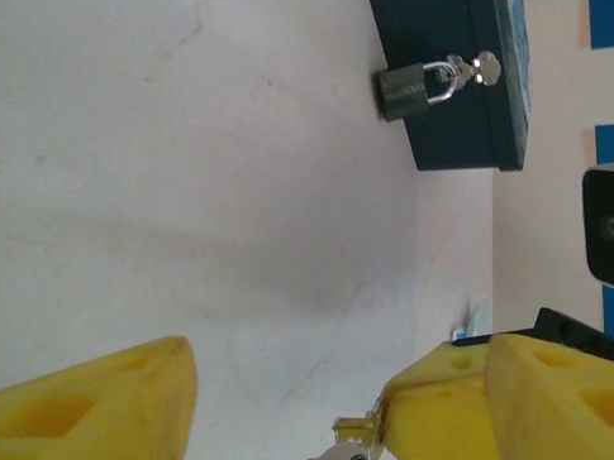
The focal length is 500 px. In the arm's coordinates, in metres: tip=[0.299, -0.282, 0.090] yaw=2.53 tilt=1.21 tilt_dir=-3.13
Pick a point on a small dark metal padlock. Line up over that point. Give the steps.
Small dark metal padlock: at (401, 89)
Spot straight below the gripper: (76, 333)
Error right in the image ≈ 0.192 m
Error up in the image ≈ 0.113 m
Image right, in the arm's axes = (cos(yaw), sin(yaw)) = (cos(2.53), sin(2.53)) = (-0.819, 0.574)
Image up, in the arm's axes = (-sin(yaw), cos(yaw)) = (-0.574, -0.819)
Move = error right · image right + error up · image up = 0.192 · (-0.819, 0.574) + 0.113 · (-0.574, -0.819) = (-0.222, 0.018) m
New position = tip + move = (0.299, -0.282) + (-0.222, 0.018) = (0.077, -0.264) m
Length of the move = √((-0.222)² + 0.018²) = 0.223 m
Lined up already (within 0.02 m)? 0.223 ≥ 0.02, so no
